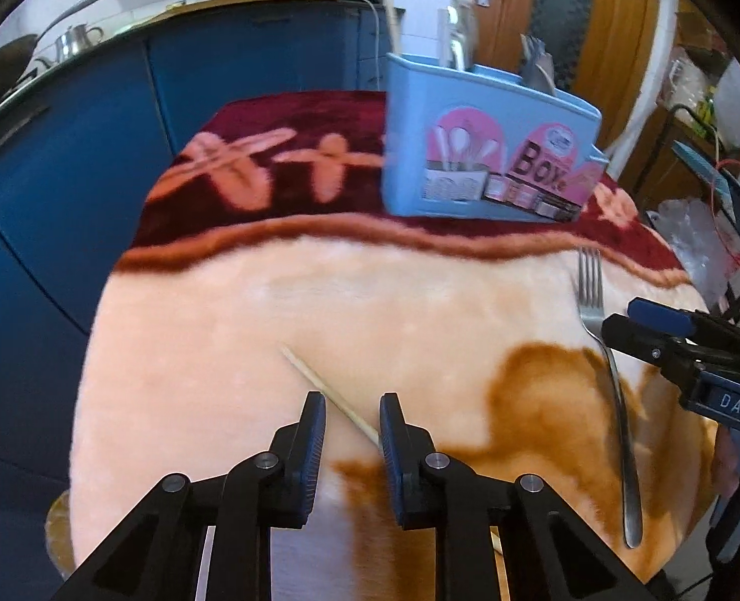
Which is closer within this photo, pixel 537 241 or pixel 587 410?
pixel 587 410

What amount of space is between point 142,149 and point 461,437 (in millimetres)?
666

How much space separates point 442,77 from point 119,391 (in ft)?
0.793

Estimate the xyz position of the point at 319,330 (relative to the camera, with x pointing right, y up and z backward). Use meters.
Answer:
(-0.025, -0.015, -0.149)

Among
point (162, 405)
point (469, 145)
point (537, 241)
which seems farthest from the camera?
point (537, 241)

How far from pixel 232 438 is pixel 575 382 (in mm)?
178

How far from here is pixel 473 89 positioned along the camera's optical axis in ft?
0.455

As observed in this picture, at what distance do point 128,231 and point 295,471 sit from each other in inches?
25.41

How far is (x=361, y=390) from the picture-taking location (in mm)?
134

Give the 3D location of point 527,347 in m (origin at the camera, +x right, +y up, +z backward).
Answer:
(0.087, -0.024, -0.152)

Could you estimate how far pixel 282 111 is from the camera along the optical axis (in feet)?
1.081

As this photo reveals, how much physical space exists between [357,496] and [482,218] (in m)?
0.200

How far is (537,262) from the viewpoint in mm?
191

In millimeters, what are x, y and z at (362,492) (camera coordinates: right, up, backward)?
(-2, -77, -108)

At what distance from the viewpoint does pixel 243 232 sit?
0.186 metres

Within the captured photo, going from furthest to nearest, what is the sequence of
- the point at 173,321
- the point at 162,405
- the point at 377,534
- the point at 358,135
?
the point at 358,135
the point at 173,321
the point at 162,405
the point at 377,534

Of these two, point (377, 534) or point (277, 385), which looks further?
point (277, 385)

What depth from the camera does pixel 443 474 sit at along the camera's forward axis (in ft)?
0.219

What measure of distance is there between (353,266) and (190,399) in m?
0.112

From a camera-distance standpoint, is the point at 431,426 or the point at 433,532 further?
the point at 431,426

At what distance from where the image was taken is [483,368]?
144 millimetres

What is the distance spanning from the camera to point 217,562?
37 mm

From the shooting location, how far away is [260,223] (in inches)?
7.58
